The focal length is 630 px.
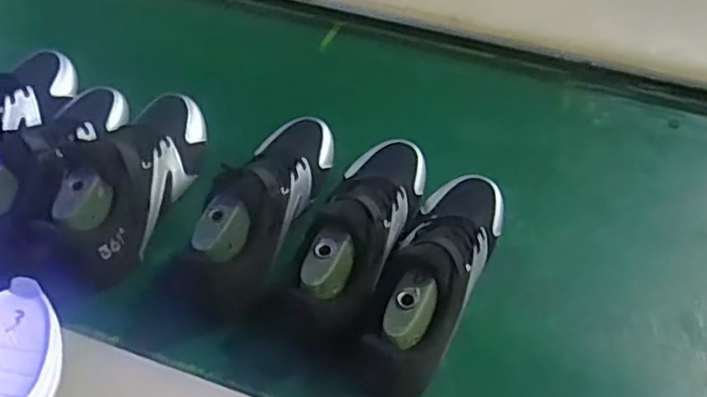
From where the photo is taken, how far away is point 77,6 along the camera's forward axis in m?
0.99

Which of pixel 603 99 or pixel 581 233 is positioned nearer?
pixel 581 233

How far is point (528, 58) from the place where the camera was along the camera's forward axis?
33.26 inches

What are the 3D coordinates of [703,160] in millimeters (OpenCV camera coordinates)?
(415, -45, 722)

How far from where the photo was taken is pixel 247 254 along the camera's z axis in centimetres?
59.4

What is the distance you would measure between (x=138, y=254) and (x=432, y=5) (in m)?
0.52

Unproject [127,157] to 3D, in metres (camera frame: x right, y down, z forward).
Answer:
(-0.221, -0.039, 0.641)

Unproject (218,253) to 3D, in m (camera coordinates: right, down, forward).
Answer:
(-0.119, 0.050, 0.571)

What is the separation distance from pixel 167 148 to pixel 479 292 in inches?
14.49

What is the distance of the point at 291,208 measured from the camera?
63.9cm

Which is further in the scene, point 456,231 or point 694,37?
point 694,37

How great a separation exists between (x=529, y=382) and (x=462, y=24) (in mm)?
502

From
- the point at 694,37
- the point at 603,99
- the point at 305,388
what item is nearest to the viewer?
the point at 305,388

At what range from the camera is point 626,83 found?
2.648 feet

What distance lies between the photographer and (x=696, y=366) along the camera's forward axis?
553 mm

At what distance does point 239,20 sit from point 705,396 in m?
0.76

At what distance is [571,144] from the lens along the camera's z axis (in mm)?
739

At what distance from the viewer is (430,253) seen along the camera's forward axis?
20.37 inches

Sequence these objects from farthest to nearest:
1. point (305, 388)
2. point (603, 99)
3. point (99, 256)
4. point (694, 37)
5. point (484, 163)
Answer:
point (694, 37), point (603, 99), point (484, 163), point (99, 256), point (305, 388)

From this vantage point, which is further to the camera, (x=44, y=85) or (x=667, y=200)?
(x=44, y=85)

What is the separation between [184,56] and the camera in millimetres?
929

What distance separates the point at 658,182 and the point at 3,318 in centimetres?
66.9

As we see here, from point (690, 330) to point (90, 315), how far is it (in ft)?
1.88
